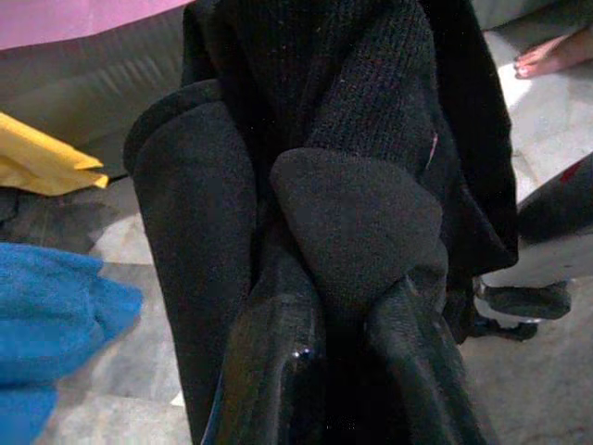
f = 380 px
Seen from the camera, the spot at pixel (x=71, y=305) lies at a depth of 24 inches.
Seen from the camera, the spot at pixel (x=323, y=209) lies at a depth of 3 inches.
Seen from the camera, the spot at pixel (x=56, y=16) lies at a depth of 25 inches.
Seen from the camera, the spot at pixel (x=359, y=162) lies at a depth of 3 inches.
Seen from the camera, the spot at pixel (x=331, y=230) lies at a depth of 3 inches.
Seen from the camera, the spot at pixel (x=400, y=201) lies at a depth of 3 inches.
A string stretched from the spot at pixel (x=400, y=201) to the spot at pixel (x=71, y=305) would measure 27 inches.
